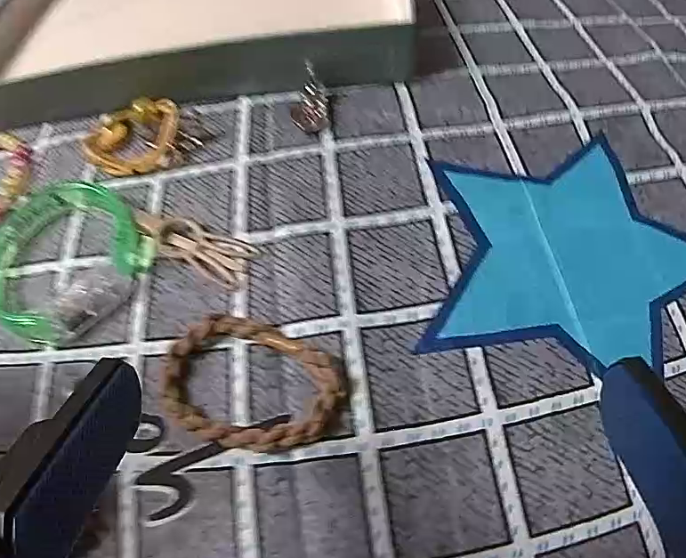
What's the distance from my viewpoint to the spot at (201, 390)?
17.8 centimeters.
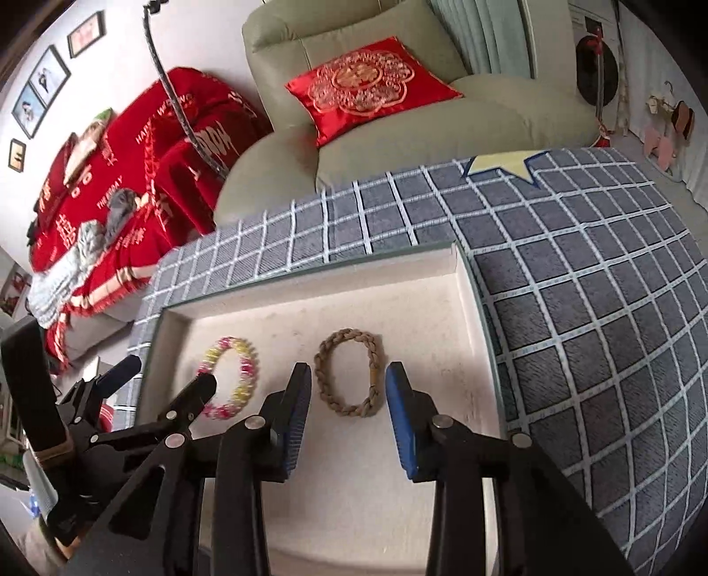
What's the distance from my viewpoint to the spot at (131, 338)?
29.8 centimeters.
